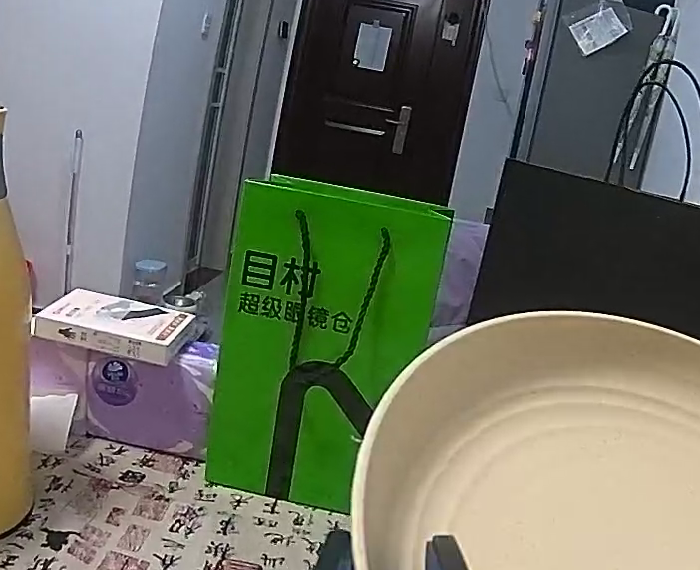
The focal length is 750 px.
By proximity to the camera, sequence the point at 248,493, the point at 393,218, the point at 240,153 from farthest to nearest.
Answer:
the point at 240,153
the point at 248,493
the point at 393,218

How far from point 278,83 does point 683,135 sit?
9.787ft

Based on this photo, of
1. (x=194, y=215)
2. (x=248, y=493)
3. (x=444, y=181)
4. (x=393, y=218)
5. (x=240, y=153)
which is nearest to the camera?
(x=393, y=218)

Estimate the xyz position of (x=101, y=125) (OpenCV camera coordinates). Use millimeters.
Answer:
(-1015, -666, 2890)

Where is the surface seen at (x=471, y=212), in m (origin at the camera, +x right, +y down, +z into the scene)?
(0.818, -0.502, 5.025)

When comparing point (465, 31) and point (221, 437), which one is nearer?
point (221, 437)

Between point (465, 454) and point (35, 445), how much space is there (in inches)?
22.16

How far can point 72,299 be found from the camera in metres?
0.731

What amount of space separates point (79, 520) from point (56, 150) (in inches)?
104.86

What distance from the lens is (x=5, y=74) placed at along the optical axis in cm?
287.0

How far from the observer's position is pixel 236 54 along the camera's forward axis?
4256 mm

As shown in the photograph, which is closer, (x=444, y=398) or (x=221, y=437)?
(x=444, y=398)

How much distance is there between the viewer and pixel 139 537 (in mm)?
572

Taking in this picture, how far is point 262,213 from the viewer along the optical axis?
632 millimetres

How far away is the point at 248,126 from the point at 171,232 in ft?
4.236

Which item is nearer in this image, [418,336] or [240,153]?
[418,336]

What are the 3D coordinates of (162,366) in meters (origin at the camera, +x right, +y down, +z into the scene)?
(-0.179, 0.075, 0.690)

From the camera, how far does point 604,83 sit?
3088 millimetres

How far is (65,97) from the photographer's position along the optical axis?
9.430 ft

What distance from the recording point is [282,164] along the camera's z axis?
203.52 inches

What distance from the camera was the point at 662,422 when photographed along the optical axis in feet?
0.762

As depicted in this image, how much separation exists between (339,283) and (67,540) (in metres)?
0.311

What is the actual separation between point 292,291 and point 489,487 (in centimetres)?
45.1
